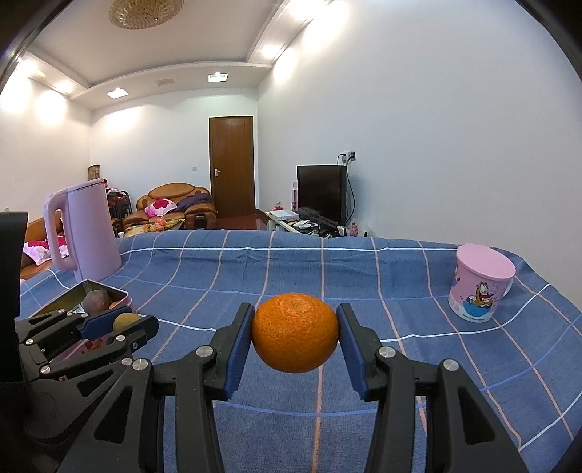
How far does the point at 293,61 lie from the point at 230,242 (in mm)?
2932

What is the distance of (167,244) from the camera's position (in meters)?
0.416

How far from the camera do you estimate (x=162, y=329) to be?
0.787 ft

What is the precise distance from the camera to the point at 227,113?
3661mm

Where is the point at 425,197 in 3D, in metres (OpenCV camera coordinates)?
(0.709, -0.282, 1.029)

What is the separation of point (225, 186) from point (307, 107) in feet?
8.464

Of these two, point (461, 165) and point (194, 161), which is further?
point (194, 161)

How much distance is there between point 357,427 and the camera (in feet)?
0.421

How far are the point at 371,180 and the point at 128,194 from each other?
162.04 inches

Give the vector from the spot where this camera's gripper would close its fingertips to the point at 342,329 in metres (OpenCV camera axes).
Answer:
(0.022, 0.001, -0.029)

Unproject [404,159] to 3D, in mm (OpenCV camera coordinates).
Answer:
(645, -528, 1103)

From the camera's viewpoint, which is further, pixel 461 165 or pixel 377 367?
pixel 461 165

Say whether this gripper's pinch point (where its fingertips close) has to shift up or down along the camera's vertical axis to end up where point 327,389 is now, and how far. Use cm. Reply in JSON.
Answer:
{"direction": "down", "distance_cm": 8.8}

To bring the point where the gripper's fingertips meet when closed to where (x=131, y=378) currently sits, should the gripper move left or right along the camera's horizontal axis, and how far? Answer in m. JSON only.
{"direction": "left", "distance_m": 0.056}

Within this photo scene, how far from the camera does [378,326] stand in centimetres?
24.9

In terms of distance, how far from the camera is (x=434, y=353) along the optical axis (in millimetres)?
191

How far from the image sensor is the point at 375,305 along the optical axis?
29.3 centimetres

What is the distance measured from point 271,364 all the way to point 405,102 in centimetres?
142.0

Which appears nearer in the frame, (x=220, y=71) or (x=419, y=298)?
(x=419, y=298)

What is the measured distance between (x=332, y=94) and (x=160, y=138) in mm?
3405

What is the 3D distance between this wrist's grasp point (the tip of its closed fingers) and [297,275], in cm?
22.5

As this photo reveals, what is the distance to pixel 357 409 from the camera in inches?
5.70

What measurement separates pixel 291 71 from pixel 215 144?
2.196 metres

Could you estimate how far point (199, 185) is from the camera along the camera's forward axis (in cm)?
389.1

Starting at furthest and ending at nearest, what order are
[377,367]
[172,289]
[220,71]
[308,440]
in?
[220,71] → [172,289] → [308,440] → [377,367]

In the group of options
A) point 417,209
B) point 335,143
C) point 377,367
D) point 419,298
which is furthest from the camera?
point 335,143

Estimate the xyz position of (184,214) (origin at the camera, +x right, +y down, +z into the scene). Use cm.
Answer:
(-159.1, -52.7, 296.1)
